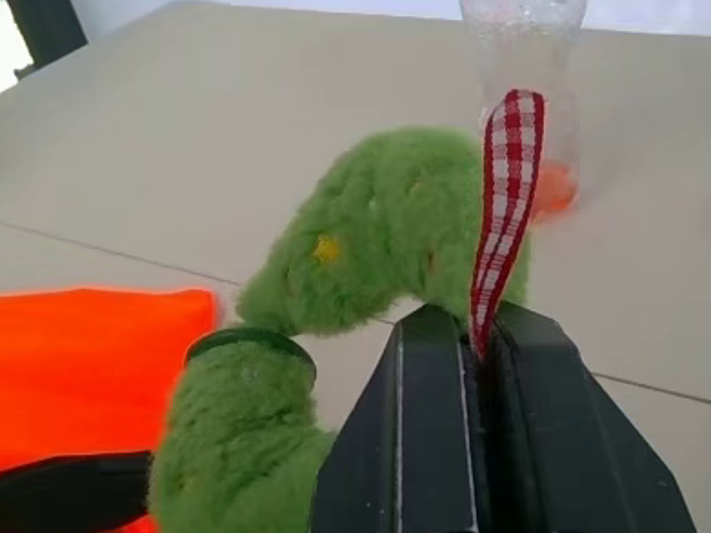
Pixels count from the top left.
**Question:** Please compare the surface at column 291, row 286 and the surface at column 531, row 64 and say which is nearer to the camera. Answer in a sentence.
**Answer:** Looking at the surface at column 291, row 286 and the surface at column 531, row 64, the camera sits closer to the surface at column 291, row 286.

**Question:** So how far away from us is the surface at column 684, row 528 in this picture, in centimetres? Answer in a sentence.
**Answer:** By my estimate, the surface at column 684, row 528 is 5.9 centimetres from the camera.

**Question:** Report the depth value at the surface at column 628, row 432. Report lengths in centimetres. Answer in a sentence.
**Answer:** The surface at column 628, row 432 sits 6.6 centimetres from the camera.

